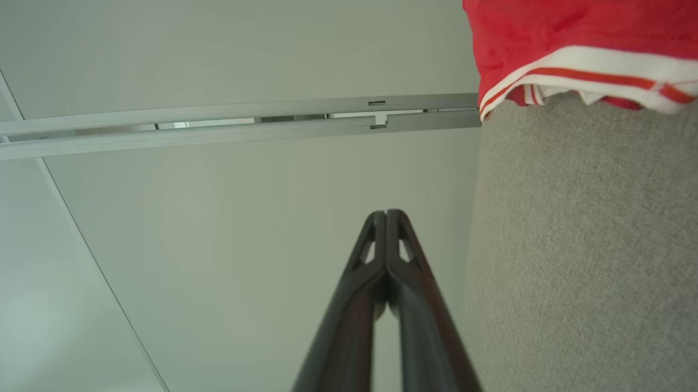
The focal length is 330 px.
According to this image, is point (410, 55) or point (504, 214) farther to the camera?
point (410, 55)

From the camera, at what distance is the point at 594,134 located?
0.16m

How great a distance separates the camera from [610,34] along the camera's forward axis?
0.346ft

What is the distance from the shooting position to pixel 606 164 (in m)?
0.16

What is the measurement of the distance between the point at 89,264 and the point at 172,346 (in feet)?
0.91

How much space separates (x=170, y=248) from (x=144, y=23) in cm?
42.3

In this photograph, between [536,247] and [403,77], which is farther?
[403,77]

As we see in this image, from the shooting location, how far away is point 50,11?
530 millimetres

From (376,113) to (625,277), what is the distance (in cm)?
45.9

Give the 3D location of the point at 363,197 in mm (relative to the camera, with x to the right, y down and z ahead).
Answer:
(30, 3, 642)

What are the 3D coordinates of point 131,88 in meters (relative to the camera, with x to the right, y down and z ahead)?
(-0.363, -0.180, 0.577)

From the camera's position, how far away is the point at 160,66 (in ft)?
1.83

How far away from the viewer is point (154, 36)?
540 millimetres

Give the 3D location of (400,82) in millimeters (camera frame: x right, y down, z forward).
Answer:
(88, -193, 554)

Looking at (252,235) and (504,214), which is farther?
(252,235)

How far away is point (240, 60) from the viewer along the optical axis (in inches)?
21.67

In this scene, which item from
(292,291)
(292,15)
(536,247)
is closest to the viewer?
(536,247)

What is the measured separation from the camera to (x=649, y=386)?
0.14 m

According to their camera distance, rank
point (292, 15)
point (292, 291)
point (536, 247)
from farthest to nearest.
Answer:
point (292, 291), point (292, 15), point (536, 247)

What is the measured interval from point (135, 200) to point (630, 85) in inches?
29.85

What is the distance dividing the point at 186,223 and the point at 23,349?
657mm

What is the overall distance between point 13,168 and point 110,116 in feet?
0.83

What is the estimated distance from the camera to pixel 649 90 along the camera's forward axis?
10.0cm
